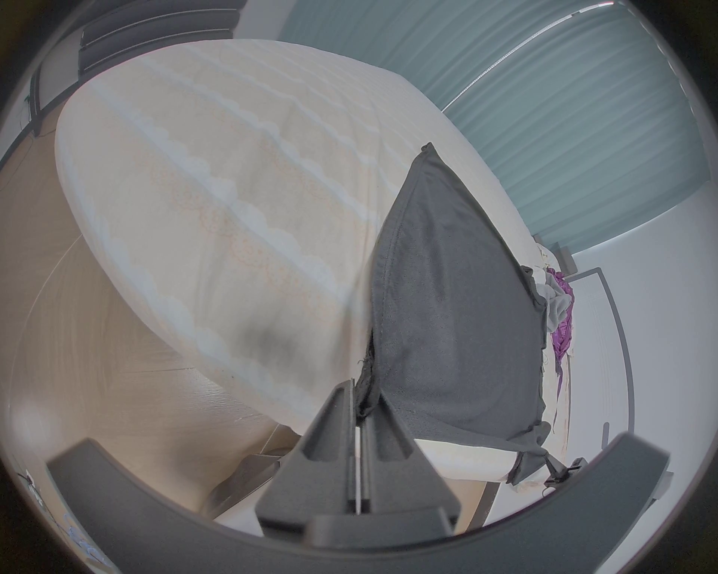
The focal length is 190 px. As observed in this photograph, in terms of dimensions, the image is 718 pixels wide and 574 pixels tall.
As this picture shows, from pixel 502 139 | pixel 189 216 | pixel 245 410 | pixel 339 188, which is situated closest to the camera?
pixel 189 216

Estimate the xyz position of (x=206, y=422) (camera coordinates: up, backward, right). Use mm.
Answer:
(-315, -322, -353)

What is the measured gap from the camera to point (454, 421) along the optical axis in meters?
0.154

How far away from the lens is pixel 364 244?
0.157 m

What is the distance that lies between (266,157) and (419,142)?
340mm

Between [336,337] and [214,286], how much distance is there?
0.078 metres

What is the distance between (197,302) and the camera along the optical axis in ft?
0.278

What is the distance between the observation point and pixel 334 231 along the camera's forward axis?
145 millimetres

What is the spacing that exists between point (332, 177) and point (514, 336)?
0.367 metres

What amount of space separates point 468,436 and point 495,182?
1.181 metres

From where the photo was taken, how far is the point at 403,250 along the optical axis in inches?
6.86

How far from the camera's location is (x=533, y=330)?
1.187 ft

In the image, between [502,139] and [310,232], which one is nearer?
[310,232]

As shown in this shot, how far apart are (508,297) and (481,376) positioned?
193mm

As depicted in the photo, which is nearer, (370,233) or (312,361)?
(312,361)

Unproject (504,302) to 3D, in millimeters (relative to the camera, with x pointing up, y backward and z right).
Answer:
(-26, -284, 249)

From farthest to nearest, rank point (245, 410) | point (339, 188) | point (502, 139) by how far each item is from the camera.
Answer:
point (502, 139) > point (245, 410) > point (339, 188)

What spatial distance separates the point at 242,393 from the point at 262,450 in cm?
46.2

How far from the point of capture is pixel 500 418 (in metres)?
0.200

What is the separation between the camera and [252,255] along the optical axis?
0.349 ft

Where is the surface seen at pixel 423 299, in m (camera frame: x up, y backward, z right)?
(-0.011, -0.169, 0.058)

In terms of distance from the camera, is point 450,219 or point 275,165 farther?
point 450,219

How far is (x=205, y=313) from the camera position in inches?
3.39
